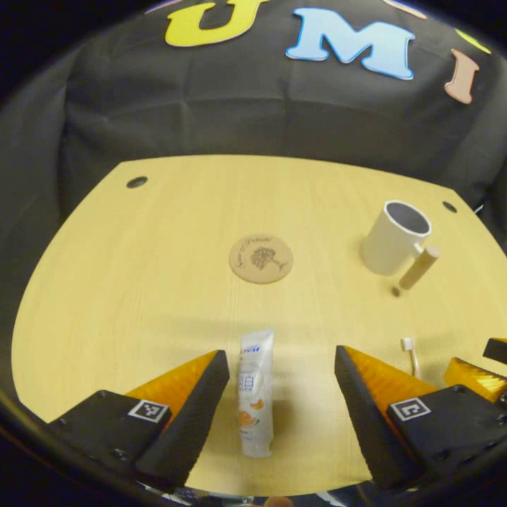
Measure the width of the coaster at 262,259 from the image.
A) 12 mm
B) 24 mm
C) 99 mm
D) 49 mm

C

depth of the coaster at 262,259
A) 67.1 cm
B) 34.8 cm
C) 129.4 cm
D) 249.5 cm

B

